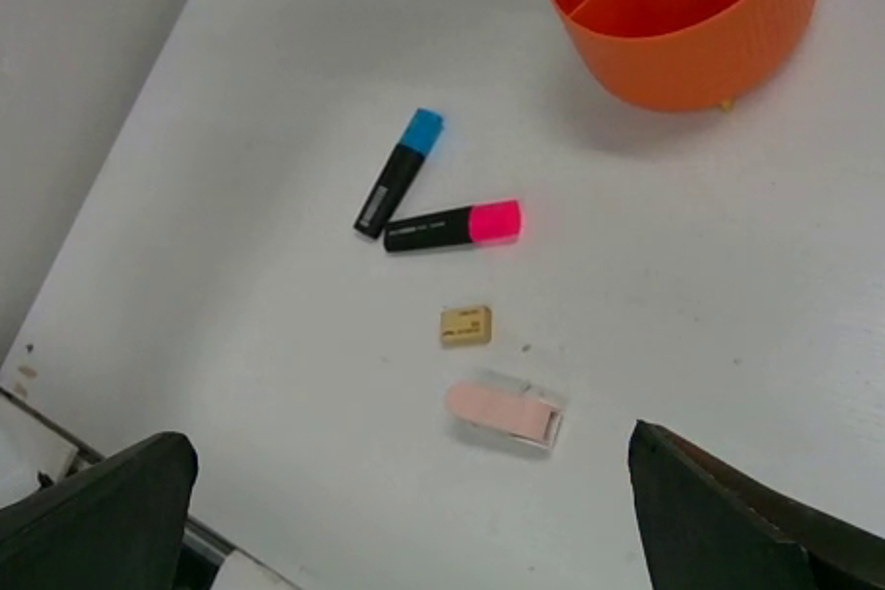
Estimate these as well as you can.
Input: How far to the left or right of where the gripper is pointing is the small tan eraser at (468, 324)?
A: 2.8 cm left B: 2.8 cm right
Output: B
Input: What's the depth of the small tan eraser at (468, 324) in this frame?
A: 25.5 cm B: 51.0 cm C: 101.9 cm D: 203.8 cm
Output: B
